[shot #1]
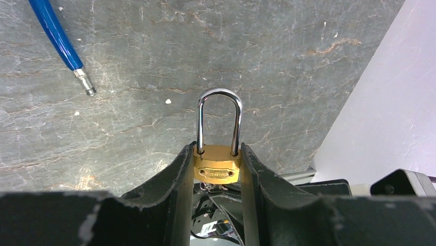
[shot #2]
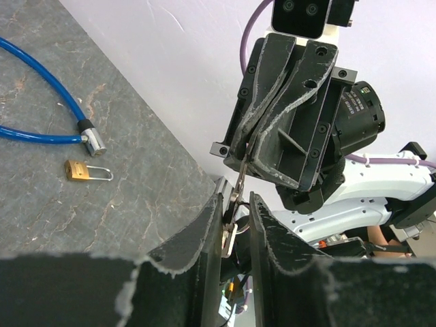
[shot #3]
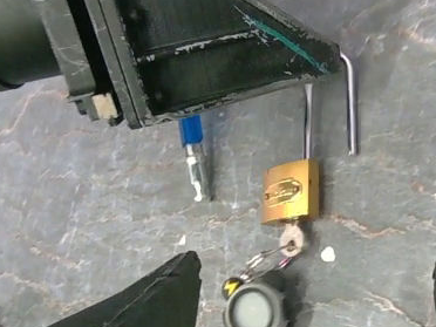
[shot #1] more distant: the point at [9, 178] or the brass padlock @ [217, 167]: point at [9, 178]
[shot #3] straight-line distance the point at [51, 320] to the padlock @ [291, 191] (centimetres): 22.1
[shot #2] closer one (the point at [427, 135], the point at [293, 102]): point at [293, 102]
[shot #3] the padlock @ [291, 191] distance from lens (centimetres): 22.3
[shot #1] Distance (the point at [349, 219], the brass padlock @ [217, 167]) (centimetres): 7.6
